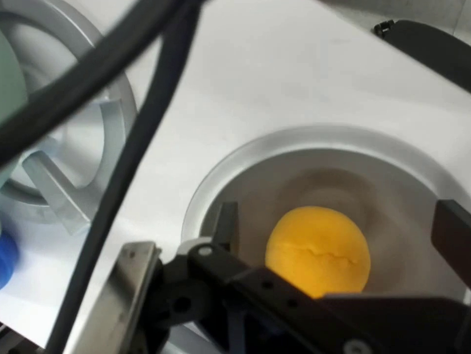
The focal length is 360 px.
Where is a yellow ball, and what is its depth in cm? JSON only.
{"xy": [316, 250], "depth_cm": 19.2}
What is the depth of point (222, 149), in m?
0.19
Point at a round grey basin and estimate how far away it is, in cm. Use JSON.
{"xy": [331, 136], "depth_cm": 17.5}
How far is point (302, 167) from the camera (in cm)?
19.2
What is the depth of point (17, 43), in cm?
18.5
